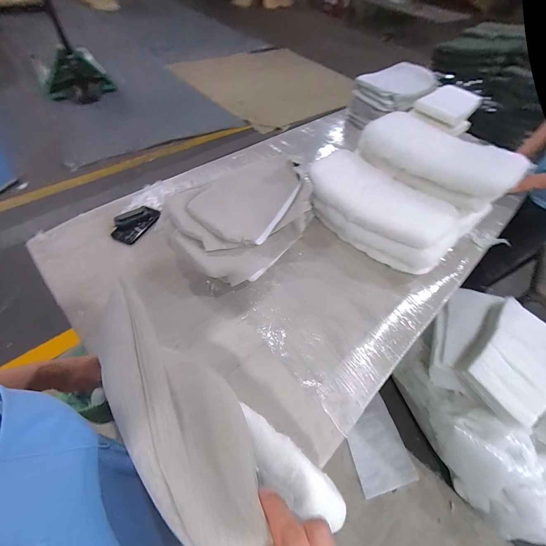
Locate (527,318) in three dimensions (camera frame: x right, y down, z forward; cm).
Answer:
(105.7, 18.9, 111.6)

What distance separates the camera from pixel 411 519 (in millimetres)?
1086

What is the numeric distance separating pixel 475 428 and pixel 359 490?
529mm

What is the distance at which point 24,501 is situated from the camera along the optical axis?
171mm

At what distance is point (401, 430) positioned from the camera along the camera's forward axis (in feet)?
4.246

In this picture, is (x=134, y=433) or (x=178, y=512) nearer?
(x=178, y=512)

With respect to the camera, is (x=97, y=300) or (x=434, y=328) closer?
(x=97, y=300)

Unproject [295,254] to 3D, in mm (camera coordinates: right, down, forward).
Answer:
(73, -59, 851)

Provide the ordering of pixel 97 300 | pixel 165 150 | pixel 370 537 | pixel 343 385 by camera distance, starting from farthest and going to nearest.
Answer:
pixel 165 150, pixel 370 537, pixel 97 300, pixel 343 385

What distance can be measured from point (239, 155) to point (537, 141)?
1224 mm

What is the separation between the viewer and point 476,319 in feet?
3.749

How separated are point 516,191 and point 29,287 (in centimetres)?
243.8

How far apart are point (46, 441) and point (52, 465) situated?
1.8cm

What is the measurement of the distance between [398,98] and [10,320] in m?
2.297

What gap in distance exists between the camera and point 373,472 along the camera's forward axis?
45.58 inches

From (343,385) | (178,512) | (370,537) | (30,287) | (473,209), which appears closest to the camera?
(178,512)

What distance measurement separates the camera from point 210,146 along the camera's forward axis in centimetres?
257.9

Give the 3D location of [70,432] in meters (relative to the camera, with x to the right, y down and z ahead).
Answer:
(-0.172, 0.135, 0.228)

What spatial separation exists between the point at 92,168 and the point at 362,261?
2.195 meters

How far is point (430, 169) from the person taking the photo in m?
0.806

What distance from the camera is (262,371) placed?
645 millimetres

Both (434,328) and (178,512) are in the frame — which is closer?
(178,512)

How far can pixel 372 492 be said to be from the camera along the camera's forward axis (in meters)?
1.124
